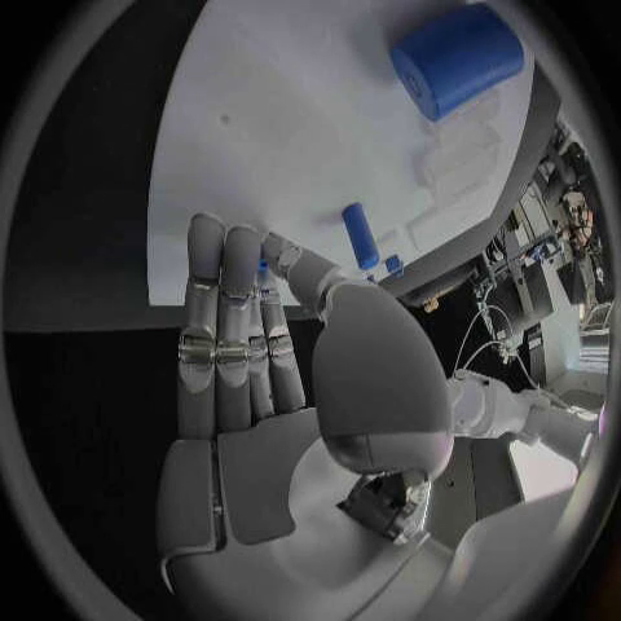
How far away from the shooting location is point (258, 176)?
86 mm

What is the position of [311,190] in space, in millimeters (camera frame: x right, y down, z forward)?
(4, -65, 108)

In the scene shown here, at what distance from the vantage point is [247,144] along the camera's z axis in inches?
2.65

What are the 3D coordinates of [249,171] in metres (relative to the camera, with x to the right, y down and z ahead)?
(-0.031, -0.061, 0.081)

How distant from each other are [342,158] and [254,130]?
55mm

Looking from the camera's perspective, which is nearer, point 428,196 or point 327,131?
point 327,131

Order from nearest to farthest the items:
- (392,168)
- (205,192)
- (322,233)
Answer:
(205,192) < (392,168) < (322,233)

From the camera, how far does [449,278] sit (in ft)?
3.564

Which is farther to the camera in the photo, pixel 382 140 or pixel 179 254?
pixel 179 254

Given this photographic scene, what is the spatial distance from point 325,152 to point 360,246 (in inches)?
2.08

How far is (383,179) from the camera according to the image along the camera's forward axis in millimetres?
112

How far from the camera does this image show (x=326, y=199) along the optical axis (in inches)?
4.72

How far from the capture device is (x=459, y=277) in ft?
3.432

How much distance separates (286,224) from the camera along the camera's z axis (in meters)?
0.132

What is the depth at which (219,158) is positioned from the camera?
0.224 ft

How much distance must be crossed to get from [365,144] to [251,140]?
0.067 metres

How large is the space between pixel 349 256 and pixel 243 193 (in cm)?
15.1

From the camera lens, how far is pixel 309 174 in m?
0.096

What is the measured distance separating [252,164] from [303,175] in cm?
3.2

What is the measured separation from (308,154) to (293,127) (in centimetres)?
1.8

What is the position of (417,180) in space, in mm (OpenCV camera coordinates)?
(96, -89, 116)

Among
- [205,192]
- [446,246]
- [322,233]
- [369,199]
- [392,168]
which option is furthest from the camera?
[446,246]
